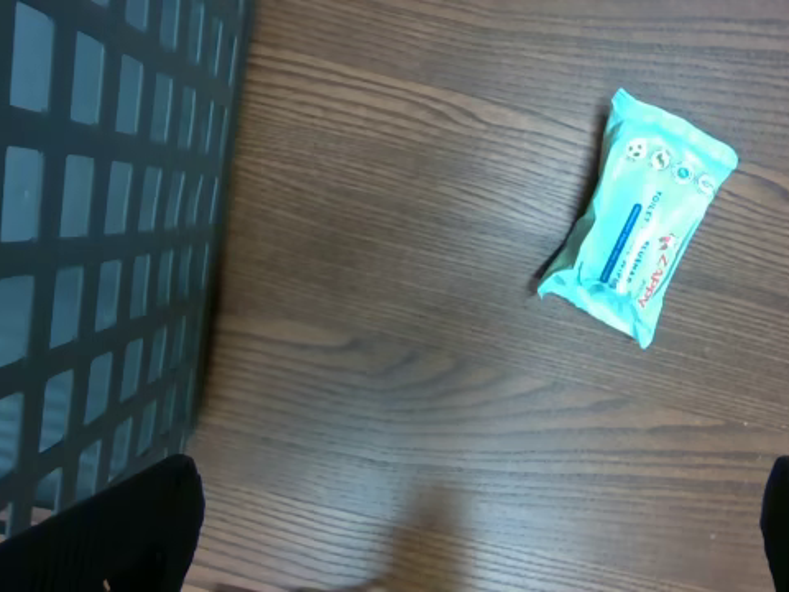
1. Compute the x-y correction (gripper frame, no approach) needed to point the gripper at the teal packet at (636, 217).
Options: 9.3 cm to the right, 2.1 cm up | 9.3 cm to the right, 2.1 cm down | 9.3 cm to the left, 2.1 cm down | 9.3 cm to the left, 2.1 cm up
9.3 cm to the right, 2.1 cm down
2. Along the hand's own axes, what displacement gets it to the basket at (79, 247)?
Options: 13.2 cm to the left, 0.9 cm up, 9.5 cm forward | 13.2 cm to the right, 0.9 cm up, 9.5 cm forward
13.2 cm to the left, 0.9 cm up, 9.5 cm forward
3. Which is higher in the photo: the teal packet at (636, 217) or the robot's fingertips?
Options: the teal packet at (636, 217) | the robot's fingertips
the teal packet at (636, 217)
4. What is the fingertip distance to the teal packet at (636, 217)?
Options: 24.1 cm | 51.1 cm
24.1 cm
